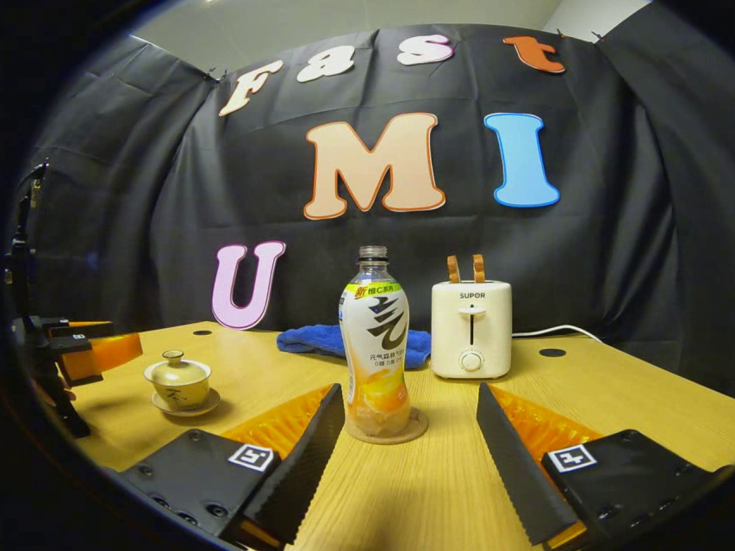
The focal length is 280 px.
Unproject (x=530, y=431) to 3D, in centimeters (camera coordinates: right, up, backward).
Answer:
(6.5, -7.8, -8.5)

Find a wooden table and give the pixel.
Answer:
(641, 401)

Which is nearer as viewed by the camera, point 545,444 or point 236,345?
point 545,444

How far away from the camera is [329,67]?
0.740 meters

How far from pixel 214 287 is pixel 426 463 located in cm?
94.2

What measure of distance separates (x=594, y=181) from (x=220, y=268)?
1.177 m

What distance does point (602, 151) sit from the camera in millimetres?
443

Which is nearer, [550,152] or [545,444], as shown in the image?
[545,444]

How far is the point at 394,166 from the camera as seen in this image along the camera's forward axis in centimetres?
68.3

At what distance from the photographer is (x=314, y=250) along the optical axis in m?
0.755

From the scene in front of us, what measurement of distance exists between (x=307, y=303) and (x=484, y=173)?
617mm

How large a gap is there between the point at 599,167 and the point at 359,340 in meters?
0.716

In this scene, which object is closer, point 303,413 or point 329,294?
point 303,413

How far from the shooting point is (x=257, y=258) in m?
0.835

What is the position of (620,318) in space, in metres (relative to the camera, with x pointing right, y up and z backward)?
(0.599, -0.126, -0.449)

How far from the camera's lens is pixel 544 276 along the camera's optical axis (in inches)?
21.44

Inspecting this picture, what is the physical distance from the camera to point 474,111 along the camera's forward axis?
59.2 centimetres

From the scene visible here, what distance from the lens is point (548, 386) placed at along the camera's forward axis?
31.6 centimetres
